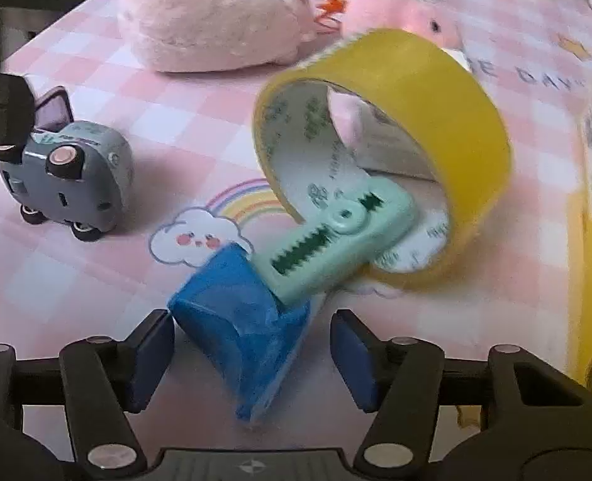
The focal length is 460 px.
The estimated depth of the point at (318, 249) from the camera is 6.6 inches.
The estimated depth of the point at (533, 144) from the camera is 9.5 inches.
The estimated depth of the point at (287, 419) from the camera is 5.9 inches.
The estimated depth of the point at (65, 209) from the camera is 6.8 inches.
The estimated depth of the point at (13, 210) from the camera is 7.4 inches.
